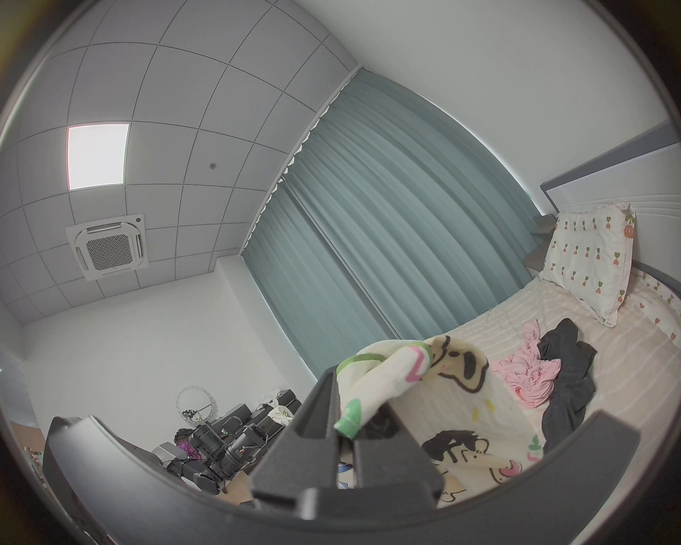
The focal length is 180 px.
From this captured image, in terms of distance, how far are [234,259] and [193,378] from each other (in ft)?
6.669

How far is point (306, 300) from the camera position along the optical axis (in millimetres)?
2399

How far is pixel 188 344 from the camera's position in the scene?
2.048 metres

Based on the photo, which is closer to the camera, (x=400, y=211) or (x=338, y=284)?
(x=400, y=211)

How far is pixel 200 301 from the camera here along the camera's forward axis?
250.7 cm

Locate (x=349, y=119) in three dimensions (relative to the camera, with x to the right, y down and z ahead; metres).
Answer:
(0.101, -1.605, 1.584)

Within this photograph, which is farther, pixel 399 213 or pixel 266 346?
pixel 266 346

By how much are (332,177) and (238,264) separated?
7.380ft

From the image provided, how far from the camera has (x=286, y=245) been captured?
2.413 meters

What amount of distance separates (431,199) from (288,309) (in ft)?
7.522

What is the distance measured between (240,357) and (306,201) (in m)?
2.409

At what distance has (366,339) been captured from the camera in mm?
1982

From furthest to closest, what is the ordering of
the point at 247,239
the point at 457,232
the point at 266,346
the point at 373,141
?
the point at 247,239
the point at 266,346
the point at 373,141
the point at 457,232

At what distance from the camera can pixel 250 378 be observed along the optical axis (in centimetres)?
229.8

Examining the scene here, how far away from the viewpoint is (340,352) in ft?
7.366

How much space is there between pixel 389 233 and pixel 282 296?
1807 mm

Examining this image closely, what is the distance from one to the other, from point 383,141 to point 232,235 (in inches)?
98.45

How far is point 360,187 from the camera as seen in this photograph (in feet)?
5.562

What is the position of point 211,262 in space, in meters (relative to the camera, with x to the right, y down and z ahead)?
(-2.210, -0.178, 2.765)

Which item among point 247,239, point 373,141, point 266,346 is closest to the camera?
point 373,141

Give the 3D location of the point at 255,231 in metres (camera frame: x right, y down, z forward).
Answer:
(-1.368, -0.662, 2.782)

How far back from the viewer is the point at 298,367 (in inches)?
102.33

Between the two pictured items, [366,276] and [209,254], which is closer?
[366,276]
